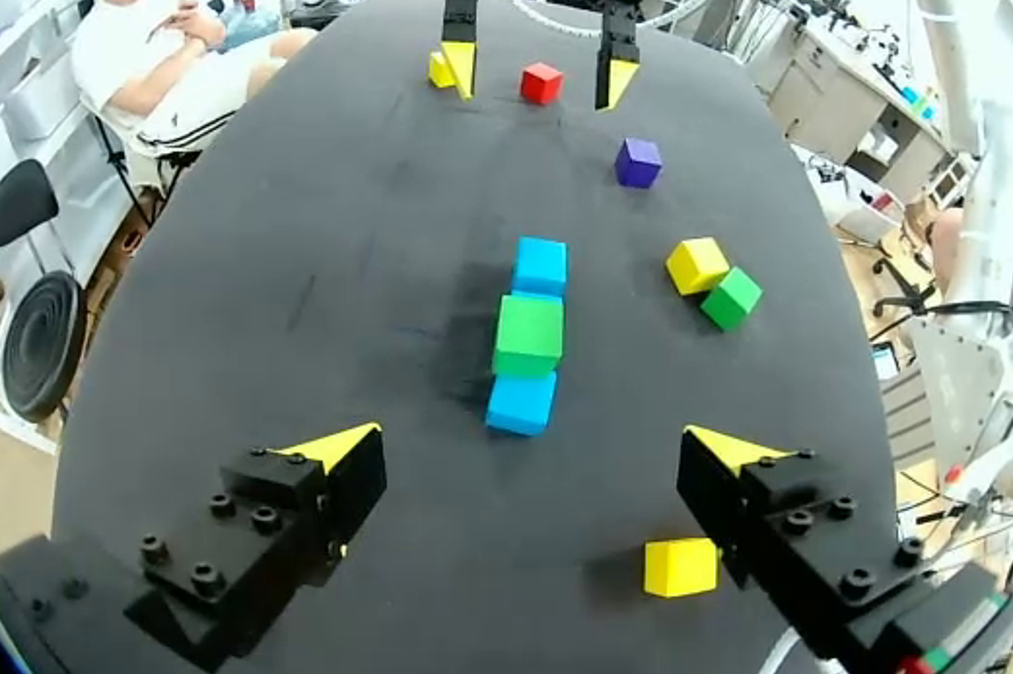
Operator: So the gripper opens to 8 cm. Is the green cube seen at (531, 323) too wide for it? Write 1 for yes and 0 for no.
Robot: 0
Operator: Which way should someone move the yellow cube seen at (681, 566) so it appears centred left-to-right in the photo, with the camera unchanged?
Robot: Left.
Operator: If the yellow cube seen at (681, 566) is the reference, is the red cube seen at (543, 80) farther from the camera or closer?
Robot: Farther.
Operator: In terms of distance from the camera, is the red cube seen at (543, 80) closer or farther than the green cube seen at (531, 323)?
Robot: Farther.
